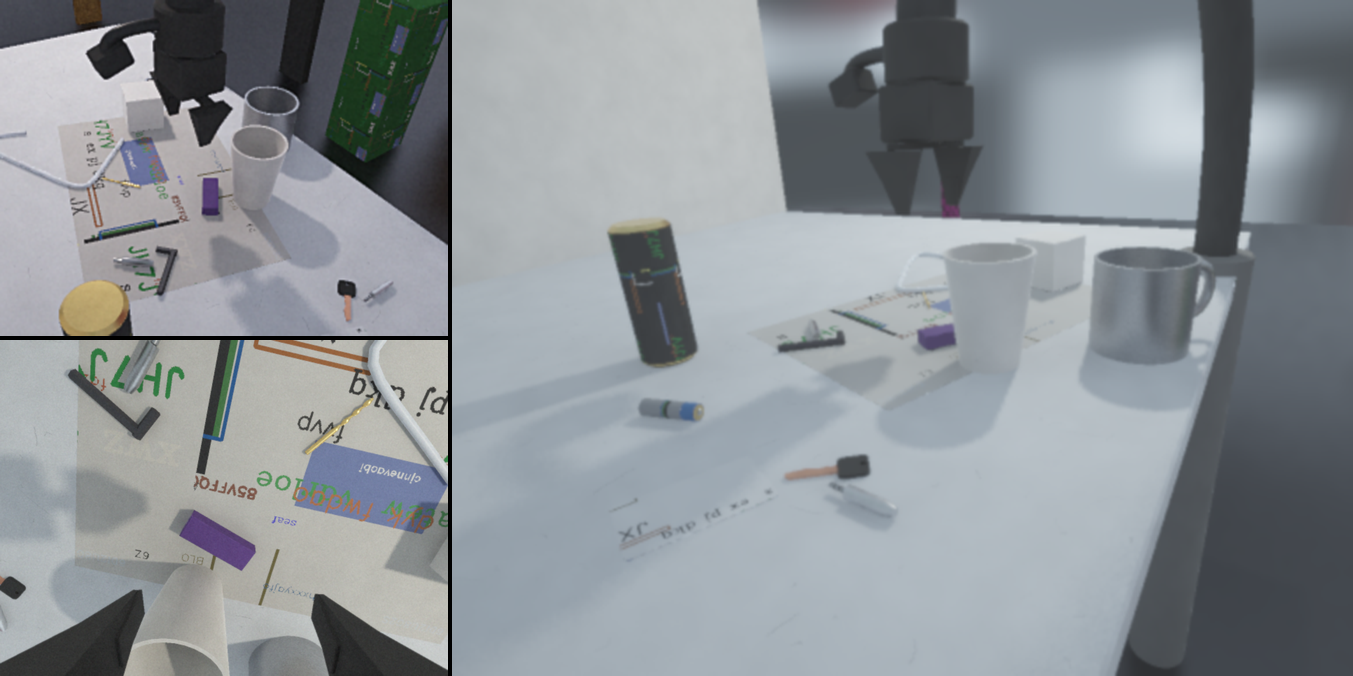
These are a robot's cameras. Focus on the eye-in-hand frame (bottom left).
### What distance separates the cup at (x=184, y=623) from the camera?
[A] 27.5 centimetres [B] 17.8 centimetres
B

### Work out how far the hex key at (x=114, y=408) is from the camera's viewpoint.
[A] 34.4 centimetres [B] 20.7 centimetres
B

### does the block at (x=218, y=540) exceed 11 centimetres in distance from the camera
[A] Yes [B] No
A

